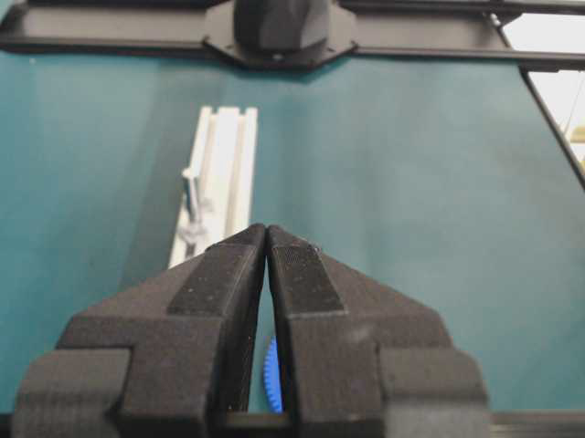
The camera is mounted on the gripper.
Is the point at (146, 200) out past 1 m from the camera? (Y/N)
N.

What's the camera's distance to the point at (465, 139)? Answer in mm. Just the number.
580

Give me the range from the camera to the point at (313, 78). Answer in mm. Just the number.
656

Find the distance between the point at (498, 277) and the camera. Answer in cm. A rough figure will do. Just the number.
45

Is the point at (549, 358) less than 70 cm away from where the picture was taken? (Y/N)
Y.

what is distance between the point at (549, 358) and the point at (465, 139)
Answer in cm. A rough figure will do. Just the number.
25

